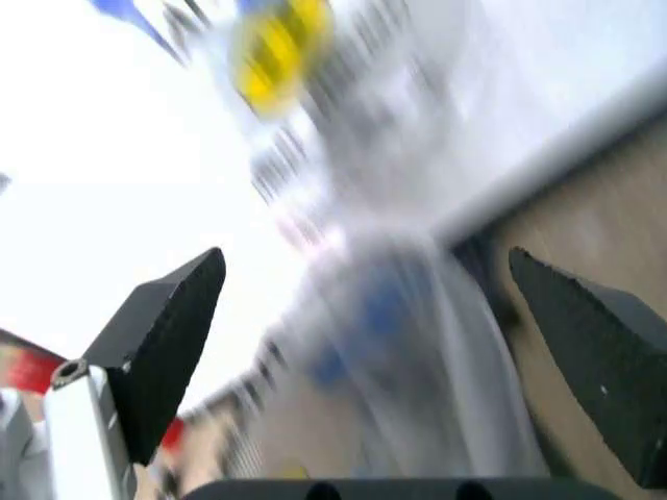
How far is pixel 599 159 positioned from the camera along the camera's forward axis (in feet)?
1.353

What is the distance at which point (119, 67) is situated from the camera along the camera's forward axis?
37.6 cm

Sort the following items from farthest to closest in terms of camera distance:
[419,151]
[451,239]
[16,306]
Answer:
[16,306]
[451,239]
[419,151]

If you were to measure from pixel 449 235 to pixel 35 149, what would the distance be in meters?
0.578

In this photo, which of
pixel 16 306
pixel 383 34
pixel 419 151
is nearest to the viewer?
pixel 383 34

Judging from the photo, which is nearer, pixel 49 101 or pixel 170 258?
pixel 49 101

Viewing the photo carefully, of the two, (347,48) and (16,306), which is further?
(16,306)

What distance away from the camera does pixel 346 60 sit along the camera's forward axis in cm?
35.3

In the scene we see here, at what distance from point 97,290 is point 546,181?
2.416ft

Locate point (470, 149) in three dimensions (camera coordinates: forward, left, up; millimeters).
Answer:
(422, -176, 98)

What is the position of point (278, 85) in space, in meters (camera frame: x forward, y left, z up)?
(0.345, 0.053, 0.129)

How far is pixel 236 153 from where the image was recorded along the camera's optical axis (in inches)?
14.72

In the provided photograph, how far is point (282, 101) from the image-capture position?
1.152 feet

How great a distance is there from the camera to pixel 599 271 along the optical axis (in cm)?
37.1

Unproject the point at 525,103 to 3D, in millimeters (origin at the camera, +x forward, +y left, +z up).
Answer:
(384, -224, 129)

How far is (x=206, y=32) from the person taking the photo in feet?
1.039

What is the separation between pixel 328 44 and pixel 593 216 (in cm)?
34.1

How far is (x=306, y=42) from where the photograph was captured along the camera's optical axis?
335 mm

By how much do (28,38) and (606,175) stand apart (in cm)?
66.6

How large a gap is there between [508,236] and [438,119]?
0.172 metres

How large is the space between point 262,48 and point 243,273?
12.22 inches

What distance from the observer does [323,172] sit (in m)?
0.391
